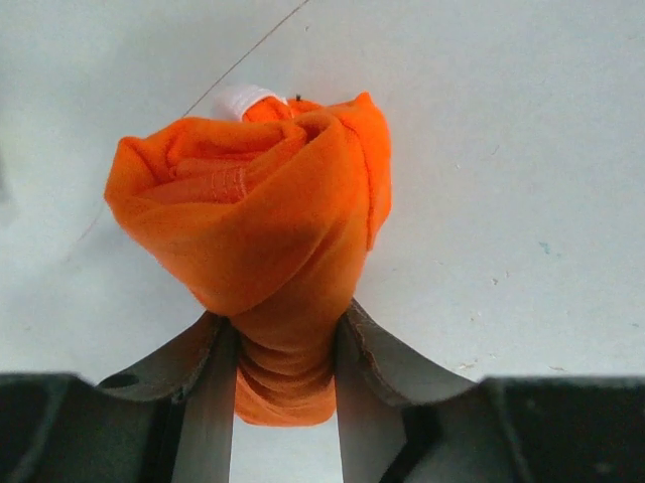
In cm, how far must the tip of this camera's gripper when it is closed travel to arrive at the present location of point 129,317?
12.0

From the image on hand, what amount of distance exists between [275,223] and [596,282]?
9.1 centimetres

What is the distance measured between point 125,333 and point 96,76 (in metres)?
0.149

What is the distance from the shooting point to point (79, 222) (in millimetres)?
190

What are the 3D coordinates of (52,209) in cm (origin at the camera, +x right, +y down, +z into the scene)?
(-12.5, -1.5, 19.2)

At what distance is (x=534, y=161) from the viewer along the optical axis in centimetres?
10.9

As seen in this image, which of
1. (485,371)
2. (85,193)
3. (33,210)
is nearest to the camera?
(485,371)

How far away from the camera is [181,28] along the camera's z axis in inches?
4.67

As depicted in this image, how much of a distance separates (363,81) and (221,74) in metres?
0.042

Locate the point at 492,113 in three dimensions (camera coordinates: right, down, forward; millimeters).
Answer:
(40, -31, 105)

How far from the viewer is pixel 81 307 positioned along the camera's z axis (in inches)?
9.36

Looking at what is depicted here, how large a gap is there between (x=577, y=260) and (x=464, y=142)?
4.5cm

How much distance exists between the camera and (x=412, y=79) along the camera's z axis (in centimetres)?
10.7

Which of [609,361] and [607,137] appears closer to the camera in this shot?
[607,137]

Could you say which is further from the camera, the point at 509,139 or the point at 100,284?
the point at 100,284

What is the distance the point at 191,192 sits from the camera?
0.100 m

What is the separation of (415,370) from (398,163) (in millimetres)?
65

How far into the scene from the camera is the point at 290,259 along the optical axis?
0.312ft

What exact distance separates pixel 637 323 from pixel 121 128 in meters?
0.172

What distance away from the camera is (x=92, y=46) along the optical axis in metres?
0.132

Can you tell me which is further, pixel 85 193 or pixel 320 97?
pixel 85 193

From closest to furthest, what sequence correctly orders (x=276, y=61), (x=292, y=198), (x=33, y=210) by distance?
(x=292, y=198) → (x=276, y=61) → (x=33, y=210)

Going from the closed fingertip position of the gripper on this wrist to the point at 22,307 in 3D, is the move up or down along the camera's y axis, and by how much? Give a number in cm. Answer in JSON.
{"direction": "down", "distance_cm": 2.4}

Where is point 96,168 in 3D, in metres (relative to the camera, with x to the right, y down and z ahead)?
(-0.089, -0.029, 0.165)

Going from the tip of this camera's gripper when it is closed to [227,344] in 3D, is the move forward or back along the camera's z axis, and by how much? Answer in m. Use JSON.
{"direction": "back", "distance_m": 0.047}

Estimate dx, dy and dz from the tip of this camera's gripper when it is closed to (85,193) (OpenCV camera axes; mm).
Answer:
(-89, -39, 28)

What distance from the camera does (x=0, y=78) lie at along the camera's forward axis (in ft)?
0.506
